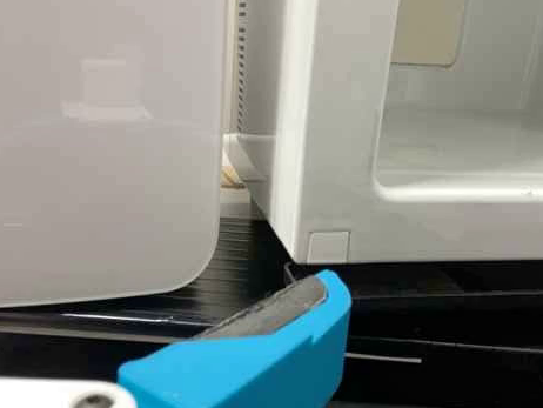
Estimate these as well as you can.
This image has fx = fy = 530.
* **point <362, 68> z-depth:** 9.1in
* **camera range to point <410, 9>:** 19.1in
* **point <304, 75> distance from lens:** 9.2in
* **est. distance point <362, 68> to point <450, 185>:** 3.2in
